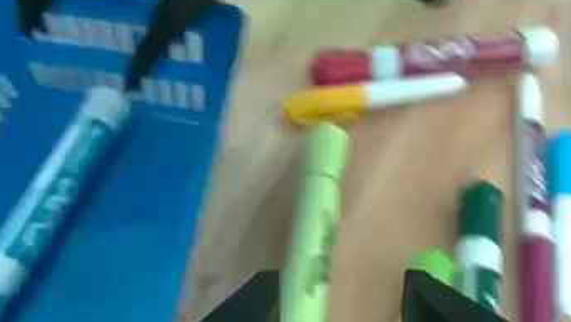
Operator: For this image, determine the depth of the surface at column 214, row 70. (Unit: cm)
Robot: 22.8 cm.
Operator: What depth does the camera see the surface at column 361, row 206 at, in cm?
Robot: 22.7 cm.
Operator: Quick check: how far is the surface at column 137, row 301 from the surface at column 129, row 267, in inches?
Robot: 0.6 in.
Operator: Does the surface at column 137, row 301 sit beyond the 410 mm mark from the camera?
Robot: No.
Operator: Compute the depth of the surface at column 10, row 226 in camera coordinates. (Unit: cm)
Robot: 19.6 cm.
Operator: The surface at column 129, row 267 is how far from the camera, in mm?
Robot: 206 mm.
